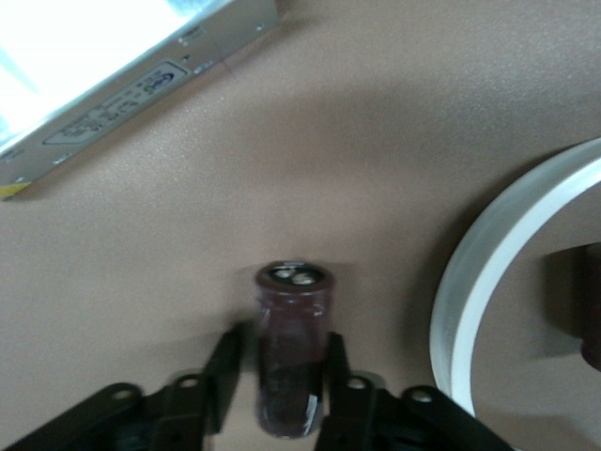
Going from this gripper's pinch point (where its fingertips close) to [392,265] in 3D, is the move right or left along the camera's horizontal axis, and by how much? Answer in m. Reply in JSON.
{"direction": "right", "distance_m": 0.047}

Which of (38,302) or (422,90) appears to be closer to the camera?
(422,90)

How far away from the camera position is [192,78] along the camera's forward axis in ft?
0.43

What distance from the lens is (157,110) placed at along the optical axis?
0.441ft

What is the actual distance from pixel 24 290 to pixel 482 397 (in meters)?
0.21

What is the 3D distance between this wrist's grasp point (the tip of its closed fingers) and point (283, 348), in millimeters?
42

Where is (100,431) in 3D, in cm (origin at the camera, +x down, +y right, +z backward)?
(5.4, -5.4, -9.7)

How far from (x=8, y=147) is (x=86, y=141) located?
0.097ft

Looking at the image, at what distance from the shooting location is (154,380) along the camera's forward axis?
163 mm

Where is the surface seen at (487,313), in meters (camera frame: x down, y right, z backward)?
(0.036, 0.079, -0.155)

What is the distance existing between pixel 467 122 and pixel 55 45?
0.13m

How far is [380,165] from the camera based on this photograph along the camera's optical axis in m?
0.14

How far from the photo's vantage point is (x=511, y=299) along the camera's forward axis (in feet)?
0.50

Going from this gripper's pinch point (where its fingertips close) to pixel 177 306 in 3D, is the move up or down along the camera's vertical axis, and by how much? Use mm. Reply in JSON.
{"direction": "up", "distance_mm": 29}

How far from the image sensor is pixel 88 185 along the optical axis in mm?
141

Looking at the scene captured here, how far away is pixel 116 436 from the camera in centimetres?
10.3

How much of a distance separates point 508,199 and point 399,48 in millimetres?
68

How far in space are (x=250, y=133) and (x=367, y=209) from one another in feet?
0.18

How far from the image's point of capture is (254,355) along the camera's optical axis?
16.0 cm

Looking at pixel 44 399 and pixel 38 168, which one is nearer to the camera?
pixel 38 168

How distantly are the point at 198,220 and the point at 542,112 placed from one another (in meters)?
0.14

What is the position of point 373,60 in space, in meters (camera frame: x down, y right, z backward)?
(-0.061, 0.025, -0.131)

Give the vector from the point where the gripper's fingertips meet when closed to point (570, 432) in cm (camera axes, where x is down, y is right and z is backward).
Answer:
(3.3, 13.5, -0.5)

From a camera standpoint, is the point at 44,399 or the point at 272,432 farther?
the point at 44,399

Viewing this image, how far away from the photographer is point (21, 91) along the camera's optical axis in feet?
0.32
